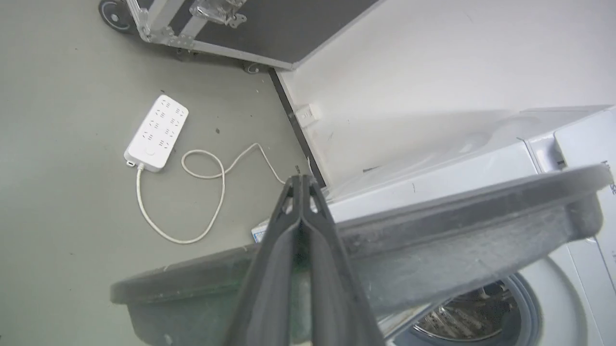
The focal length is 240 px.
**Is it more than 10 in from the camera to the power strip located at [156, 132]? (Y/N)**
Y

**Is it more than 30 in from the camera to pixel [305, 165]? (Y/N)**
Y

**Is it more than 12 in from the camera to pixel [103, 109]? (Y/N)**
Y

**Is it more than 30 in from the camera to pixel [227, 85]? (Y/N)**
Y

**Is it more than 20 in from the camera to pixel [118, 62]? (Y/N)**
Y

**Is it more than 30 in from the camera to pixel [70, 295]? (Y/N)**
N

